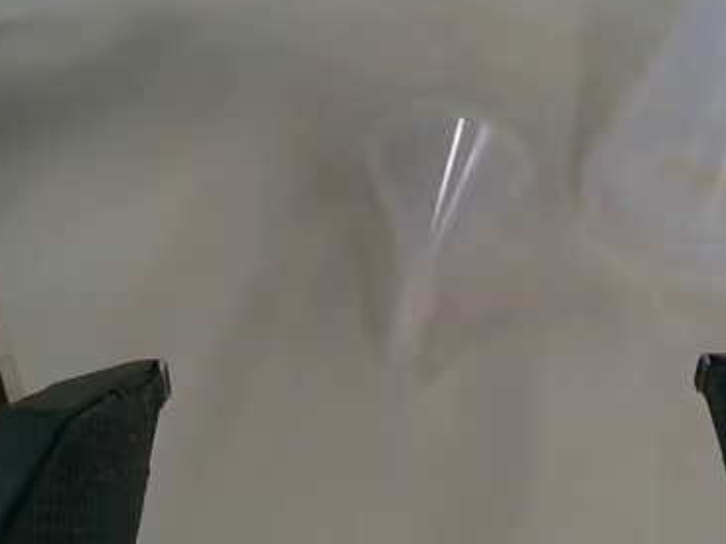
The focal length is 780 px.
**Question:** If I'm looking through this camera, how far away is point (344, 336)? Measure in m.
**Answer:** Approx. 0.261 metres

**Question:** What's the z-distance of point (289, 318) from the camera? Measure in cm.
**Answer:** Approx. 26.5 centimetres

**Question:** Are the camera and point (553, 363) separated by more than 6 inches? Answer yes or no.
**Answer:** Yes

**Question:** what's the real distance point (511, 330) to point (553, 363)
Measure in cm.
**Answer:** Approx. 1.8 centimetres

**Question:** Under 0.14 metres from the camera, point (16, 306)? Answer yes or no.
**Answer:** No

